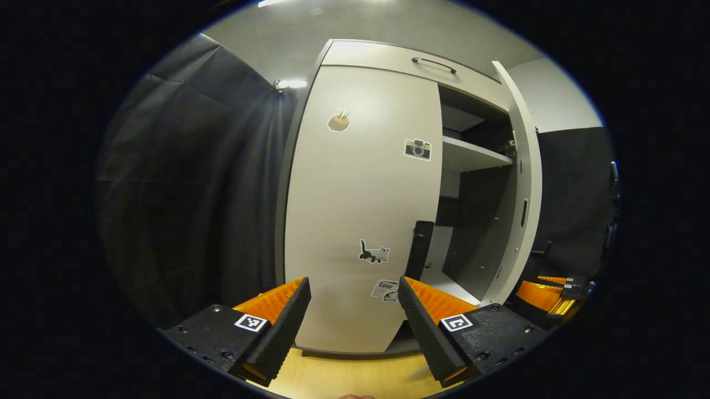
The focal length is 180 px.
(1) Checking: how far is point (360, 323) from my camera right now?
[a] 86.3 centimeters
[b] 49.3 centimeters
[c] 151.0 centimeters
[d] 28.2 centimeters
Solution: d
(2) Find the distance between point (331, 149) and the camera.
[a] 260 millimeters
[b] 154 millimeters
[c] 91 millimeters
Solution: a
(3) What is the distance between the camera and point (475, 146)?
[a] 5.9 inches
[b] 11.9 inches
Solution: b
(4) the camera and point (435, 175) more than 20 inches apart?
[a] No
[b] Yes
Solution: a
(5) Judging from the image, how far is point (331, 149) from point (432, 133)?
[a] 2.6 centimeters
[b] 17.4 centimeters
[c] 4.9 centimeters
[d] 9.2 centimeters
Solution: b
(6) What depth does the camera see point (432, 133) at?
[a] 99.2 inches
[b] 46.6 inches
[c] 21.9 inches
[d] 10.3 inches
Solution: d
